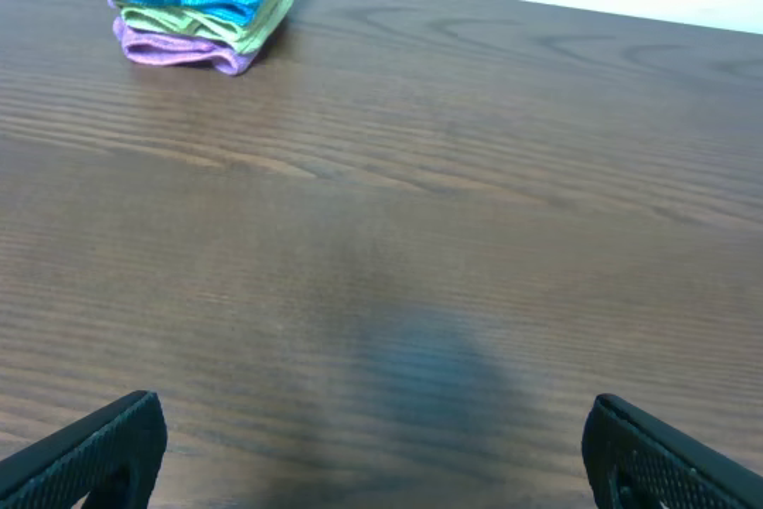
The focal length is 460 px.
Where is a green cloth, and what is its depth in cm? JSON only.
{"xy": [167, 20], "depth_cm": 34.1}
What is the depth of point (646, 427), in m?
0.076
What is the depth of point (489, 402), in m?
0.221
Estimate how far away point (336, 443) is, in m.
0.202
